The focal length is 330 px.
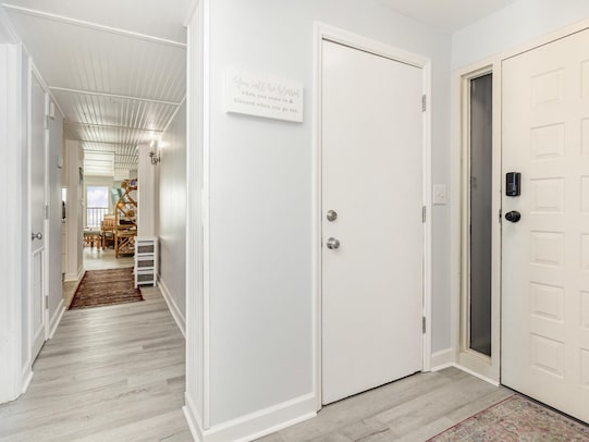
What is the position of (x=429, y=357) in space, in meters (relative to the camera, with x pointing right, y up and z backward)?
(0.91, -0.93, -2.28)

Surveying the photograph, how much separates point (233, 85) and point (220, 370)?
1360 mm

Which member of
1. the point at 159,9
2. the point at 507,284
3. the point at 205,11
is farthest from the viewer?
the point at 507,284

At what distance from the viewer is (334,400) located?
1907 mm

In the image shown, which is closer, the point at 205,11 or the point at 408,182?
the point at 205,11

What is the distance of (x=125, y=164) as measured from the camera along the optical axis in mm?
7719

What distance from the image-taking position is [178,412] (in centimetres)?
179

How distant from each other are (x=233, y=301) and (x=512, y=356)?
176cm

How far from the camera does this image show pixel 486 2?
2035 mm

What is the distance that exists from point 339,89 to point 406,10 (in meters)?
0.74

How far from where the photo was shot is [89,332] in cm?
289

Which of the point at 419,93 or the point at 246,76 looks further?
the point at 419,93

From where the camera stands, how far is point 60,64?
2403 mm

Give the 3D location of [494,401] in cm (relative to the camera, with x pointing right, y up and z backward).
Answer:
(115, -104, -196)

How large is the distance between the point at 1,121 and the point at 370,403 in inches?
105

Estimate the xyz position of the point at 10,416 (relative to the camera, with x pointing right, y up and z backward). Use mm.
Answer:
(-1547, -1063, -1705)

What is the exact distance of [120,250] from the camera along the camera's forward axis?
7.39 m

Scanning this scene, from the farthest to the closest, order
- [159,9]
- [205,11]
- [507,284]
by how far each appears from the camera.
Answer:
[507,284] > [159,9] > [205,11]

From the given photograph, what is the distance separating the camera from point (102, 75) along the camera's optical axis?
263cm

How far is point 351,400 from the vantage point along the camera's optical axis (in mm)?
1940

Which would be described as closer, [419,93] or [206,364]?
[206,364]

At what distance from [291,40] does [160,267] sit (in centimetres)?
375

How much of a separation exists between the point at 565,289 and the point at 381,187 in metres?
1.11
